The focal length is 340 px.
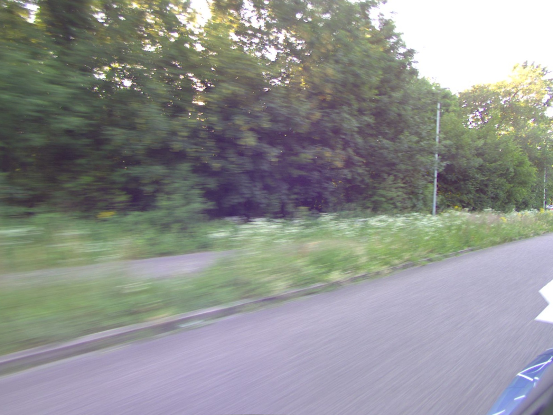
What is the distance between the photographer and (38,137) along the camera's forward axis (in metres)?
8.84

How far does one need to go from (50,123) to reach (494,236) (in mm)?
15801

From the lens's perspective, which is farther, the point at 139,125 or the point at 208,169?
the point at 208,169

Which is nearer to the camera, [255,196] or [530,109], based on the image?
[255,196]

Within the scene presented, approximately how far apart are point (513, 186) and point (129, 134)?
3751 centimetres

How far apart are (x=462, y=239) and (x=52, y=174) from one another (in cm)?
1442

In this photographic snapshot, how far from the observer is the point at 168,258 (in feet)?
27.4

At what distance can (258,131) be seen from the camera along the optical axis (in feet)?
43.5

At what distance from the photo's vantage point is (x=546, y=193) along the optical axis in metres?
46.3

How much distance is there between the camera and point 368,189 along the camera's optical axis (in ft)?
62.7

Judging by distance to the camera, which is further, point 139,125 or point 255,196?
point 255,196

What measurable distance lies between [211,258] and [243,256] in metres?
1.41

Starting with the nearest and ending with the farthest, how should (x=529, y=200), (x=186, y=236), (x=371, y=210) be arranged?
(x=186, y=236) → (x=371, y=210) → (x=529, y=200)

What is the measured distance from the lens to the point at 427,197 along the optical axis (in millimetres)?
23695

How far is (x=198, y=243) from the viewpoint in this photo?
10.0 m

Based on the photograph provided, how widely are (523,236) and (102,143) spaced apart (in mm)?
19048

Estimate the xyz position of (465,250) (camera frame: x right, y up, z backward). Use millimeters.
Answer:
(6073, -1327, -11579)

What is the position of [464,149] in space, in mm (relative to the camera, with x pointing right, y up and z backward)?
(14261, 4283, -27180)

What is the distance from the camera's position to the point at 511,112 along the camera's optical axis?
3983 centimetres

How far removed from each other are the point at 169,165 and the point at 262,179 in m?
4.81

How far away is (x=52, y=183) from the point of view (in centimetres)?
1087

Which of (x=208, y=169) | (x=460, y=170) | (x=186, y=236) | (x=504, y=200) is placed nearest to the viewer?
(x=186, y=236)

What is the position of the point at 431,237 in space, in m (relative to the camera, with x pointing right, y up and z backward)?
(4.53, -0.84, -10.41)
